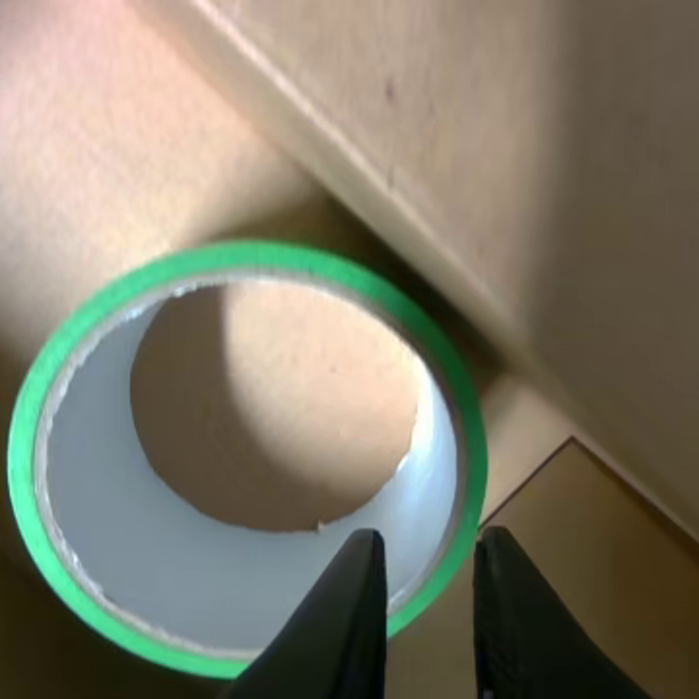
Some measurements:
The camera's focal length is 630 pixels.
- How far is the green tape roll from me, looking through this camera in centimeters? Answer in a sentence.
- It's about 10.9 cm away.
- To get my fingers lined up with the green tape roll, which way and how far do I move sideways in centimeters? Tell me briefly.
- Close to 3.8 cm to the left.
